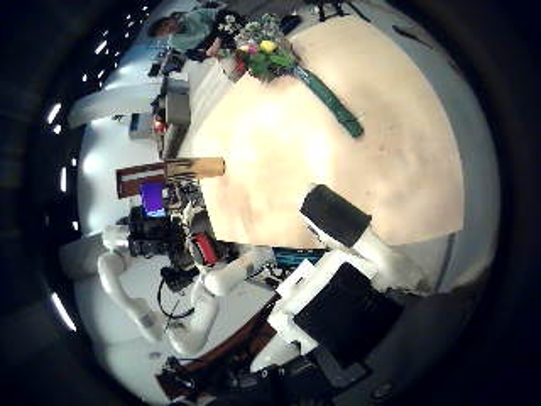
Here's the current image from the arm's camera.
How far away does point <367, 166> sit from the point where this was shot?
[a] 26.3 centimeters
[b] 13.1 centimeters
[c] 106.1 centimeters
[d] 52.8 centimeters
[a] 26.3 centimeters
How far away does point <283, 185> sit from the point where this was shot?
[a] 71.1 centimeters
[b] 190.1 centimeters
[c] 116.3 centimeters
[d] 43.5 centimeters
[d] 43.5 centimeters
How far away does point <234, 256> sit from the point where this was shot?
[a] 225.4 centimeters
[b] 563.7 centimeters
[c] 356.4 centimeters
[a] 225.4 centimeters
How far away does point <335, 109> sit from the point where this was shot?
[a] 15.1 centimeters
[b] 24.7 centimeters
[b] 24.7 centimeters
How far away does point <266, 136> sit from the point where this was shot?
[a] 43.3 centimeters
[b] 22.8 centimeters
[a] 43.3 centimeters
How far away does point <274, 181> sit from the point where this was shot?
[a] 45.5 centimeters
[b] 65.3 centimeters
[a] 45.5 centimeters
